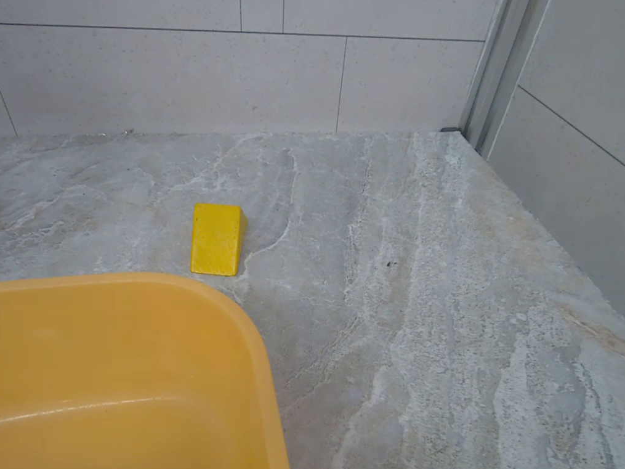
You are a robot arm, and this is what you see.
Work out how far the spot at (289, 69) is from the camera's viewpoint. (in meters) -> About 0.42 metres.
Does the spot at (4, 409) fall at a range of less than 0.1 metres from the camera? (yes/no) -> No.
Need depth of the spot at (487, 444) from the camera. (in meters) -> About 0.19 metres.
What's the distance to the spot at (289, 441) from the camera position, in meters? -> About 0.18 metres.
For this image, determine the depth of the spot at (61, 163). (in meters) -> About 0.36 metres.
